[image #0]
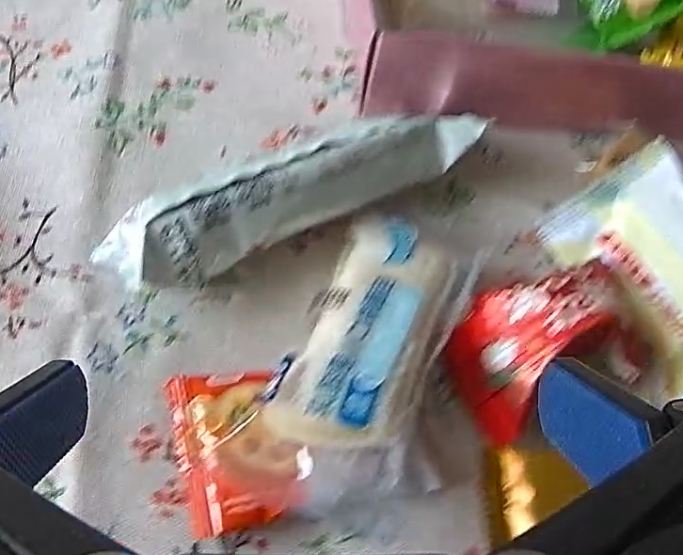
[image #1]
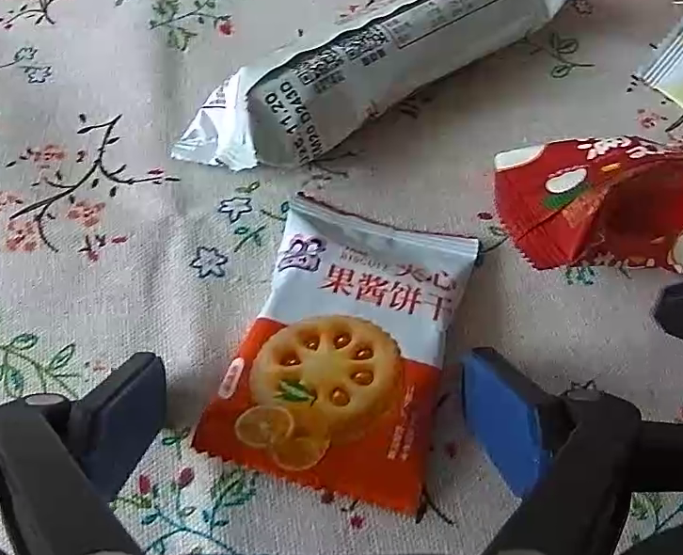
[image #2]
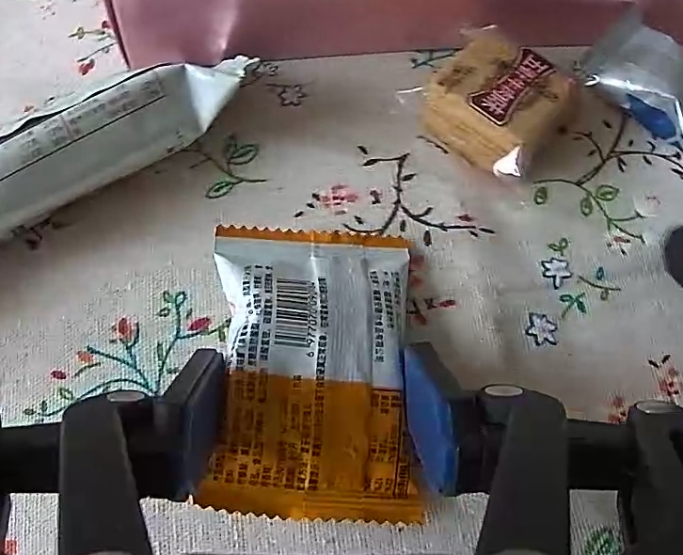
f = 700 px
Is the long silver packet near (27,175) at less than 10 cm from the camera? no
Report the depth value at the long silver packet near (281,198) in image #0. about 22 cm
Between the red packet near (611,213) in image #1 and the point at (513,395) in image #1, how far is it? about 7 cm
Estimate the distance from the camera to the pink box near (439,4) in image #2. about 21 cm
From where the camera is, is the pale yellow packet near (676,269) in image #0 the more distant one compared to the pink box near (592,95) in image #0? no
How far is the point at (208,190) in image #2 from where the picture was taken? about 20 cm
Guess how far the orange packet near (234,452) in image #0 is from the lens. about 18 cm
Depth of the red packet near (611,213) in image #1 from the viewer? about 17 cm
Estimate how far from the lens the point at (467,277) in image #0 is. about 24 cm
